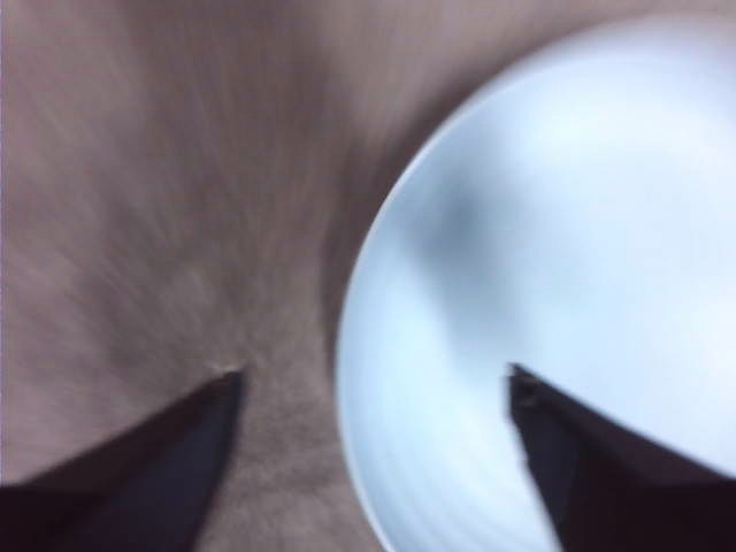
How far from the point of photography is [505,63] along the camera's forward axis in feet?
0.605

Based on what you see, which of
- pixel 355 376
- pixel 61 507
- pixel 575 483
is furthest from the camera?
pixel 355 376

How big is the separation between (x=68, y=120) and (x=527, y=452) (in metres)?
0.179

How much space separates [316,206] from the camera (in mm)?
185

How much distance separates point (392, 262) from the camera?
7.21 inches

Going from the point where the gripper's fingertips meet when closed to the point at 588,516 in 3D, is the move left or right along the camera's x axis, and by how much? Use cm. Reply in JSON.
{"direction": "right", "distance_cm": 3.9}

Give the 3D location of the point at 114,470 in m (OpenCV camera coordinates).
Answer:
(-0.041, 0.031, 0.083)

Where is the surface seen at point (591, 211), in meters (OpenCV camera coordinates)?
(0.076, -0.023, 0.186)

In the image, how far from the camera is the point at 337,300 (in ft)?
0.612

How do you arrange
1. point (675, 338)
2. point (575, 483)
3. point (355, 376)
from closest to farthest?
point (575, 483) → point (355, 376) → point (675, 338)

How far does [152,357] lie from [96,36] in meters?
0.112

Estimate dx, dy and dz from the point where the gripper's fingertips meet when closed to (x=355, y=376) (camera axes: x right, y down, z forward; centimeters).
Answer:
(-0.7, 0.6, 3.8)

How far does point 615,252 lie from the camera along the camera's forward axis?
18.7 cm

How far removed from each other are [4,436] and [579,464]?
18.8 cm

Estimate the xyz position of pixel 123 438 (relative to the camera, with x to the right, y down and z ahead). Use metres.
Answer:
(-0.045, 0.029, 0.093)

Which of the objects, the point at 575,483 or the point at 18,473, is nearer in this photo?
the point at 575,483

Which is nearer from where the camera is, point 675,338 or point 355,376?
point 355,376

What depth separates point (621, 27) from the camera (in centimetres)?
18.4

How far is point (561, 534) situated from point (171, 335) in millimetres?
138

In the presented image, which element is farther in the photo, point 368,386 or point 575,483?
point 368,386

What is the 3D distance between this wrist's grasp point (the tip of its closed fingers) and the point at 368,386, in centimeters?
4.2

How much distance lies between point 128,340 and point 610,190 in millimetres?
177

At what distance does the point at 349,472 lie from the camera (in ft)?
0.616

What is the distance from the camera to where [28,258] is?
0.592ft

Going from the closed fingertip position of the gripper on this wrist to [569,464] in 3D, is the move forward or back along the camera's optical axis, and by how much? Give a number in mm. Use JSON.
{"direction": "back", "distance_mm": 32}

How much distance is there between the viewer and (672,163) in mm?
185

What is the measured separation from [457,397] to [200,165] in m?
0.122
